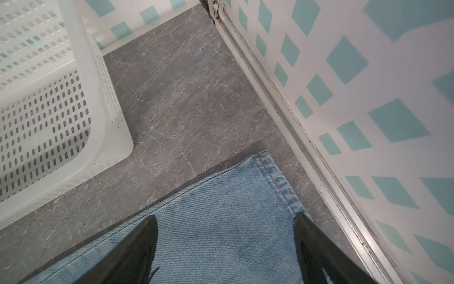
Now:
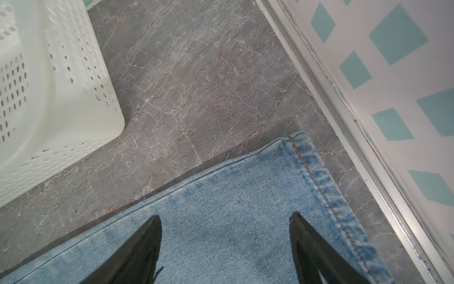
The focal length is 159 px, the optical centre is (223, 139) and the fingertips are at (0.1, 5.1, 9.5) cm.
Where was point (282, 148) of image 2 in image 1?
[253, 162]
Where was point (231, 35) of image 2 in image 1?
[217, 80]
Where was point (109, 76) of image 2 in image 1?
[121, 108]
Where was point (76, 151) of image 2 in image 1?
[96, 169]
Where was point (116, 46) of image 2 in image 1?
[126, 85]
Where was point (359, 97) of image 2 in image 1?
[310, 124]
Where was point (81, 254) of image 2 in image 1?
[87, 263]
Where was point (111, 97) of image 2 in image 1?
[124, 125]
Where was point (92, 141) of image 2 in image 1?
[110, 161]
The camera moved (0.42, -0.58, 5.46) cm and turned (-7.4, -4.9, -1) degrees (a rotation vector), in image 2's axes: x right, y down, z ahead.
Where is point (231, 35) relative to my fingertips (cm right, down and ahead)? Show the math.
Same point in image 1: (217, 80)
Lens distortion: small
Without the rotation = (217, 80) rotated by (7.4, 4.9, 1) degrees = (232, 55)
Shift in y = 55 − 35 = 20 px
Pixels from centre = 55 − 139 = -84 px
Depth = (focal length × move down − pixels from centre × move ahead) / shift = (159 × (-0.58) − (-84) × 5.46) / 20 = (-92.22 − (-458.64)) / 20 = 366.42 / 20 = 18.3 cm
Right of the camera ≈ 0.9 cm
Down from the camera ≈ -11.1 cm
From the fingertips = (right, down, depth) − fingertips = (0.9, -11.1, 18.3) − (0.1, 5.1, 9.5) = (0.8, -16.2, 8.8) cm
Between the fingers? no
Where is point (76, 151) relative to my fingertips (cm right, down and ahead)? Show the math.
Same point in image 1: (96, 169)
Lens distortion: small
Without the rotation = (96, 169) rotated by (7.4, 4.9, 1) degrees = (118, 145)
Shift in x = 118 − 76 = 42 px
Pixels from centre = 118 − 223 = -105 px
Depth = (focal length × move right − pixels from centre × move ahead) / shift = (159 × 0.42 − (-105) × 5.46) / 42 = (66.78 − (-573.3)) / 42 = 640.08 / 42 = 15.2 cm
Right of the camera = (x − centre x) × depth / focal length = (76 − 223) × 15.2 / 159 = -14.1 cm
Down from the camera = (y − centre y) × depth / focal length = (151 − 139) × 15.2 / 159 = 1.1 cm
From the fingertips = (right, down, depth) − fingertips = (-14.1, 1.1, 15.2) − (0.1, 5.1, 9.5) = (-14.2, -4.0, 5.7) cm
Between the fingers? no
